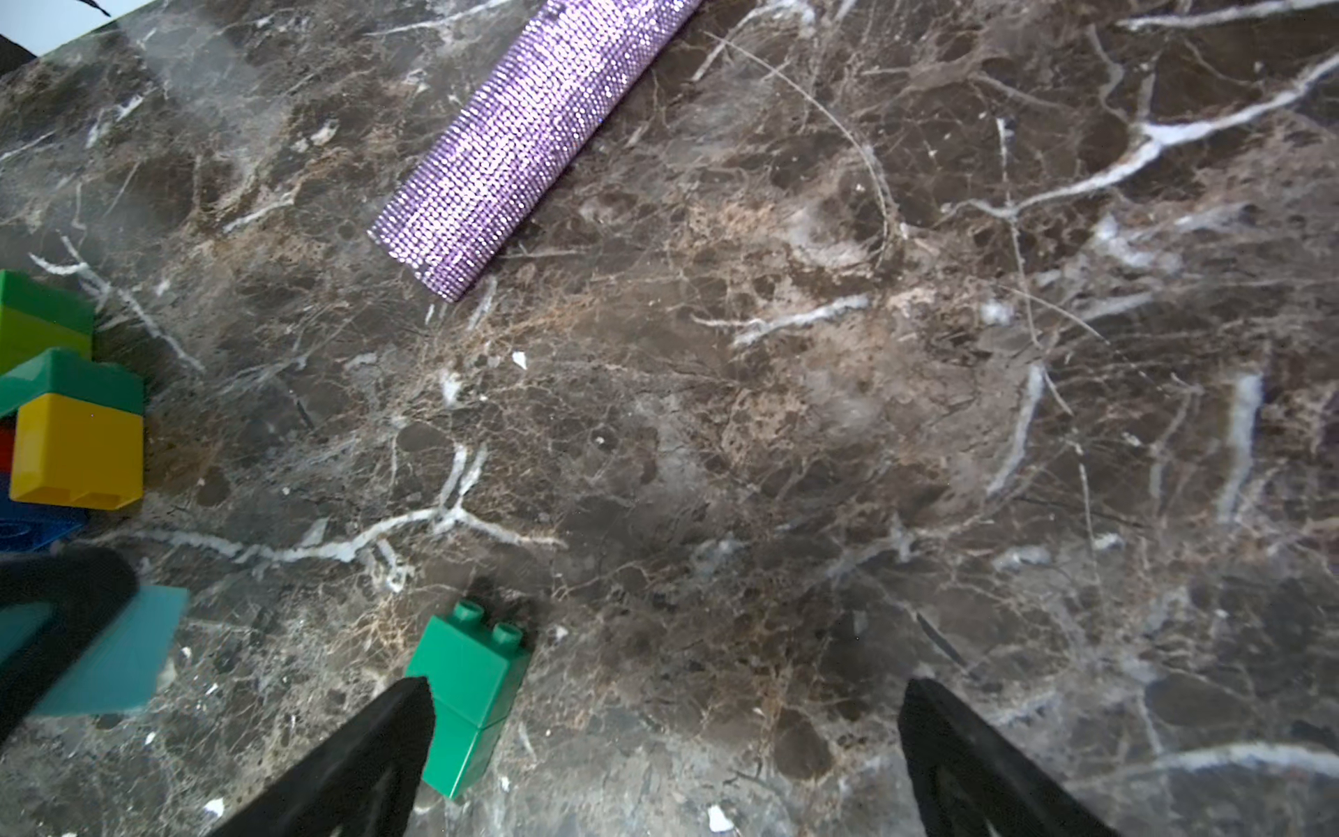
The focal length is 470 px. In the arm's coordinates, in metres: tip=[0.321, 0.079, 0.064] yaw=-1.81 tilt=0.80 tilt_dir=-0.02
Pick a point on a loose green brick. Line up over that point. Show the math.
Loose green brick: at (471, 696)
Where the gripper would land: (704, 660)
Offset right in the picture: about -0.070 m
Offset up in the picture: about -0.010 m
Picture right, in the arm's axes = (cos(yaw), sin(yaw)) = (cos(-1.81), sin(-1.81)) = (-0.237, -0.972)
Picture up, in the arm's axes = (-sin(yaw), cos(yaw)) = (0.972, -0.237)
Move = offset right * picture right + offset up * picture up = -0.070 * (-0.237, -0.972) + (-0.010) * (0.972, -0.237) = (0.007, 0.070) m
Target = tip + move = (0.321, 0.079) + (0.007, 0.070) = (0.328, 0.149) m
Length of the move = sqrt(0.007^2 + 0.070^2) = 0.070 m
Lined up before moving (within 0.02 m)? 0.070 >= 0.02, so no
